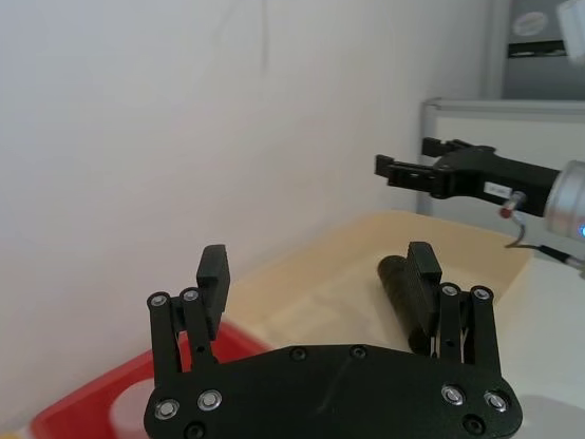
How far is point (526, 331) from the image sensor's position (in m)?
0.480

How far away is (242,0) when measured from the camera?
456mm

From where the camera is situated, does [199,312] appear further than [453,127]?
No

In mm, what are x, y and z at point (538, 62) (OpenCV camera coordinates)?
(524, -335, 868)

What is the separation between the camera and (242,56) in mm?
476

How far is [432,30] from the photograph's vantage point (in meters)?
0.725

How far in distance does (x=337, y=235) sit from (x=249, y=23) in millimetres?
289

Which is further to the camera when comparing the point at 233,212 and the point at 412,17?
the point at 412,17

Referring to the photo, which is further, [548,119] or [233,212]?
[548,119]

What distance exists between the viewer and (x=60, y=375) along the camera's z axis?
42.6 centimetres

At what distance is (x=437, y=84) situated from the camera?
782mm

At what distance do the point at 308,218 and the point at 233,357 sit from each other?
0.863 ft

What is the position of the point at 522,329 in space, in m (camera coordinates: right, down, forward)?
(0.275, 0.132, 0.485)

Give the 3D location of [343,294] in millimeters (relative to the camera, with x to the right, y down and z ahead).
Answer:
(71, 105, 575)

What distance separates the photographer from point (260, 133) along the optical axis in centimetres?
52.1

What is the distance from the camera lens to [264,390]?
0.327ft

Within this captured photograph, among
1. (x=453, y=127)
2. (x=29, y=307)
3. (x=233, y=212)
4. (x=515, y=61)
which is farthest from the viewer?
(x=515, y=61)

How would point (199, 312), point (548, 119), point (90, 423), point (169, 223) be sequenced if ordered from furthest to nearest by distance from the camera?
point (548, 119)
point (169, 223)
point (90, 423)
point (199, 312)

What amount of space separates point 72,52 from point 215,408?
36.6 cm

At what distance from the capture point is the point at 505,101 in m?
0.680

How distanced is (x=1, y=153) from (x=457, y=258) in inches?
21.97

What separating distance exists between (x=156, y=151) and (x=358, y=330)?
30.8 cm

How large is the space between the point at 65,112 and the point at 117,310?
0.209 m
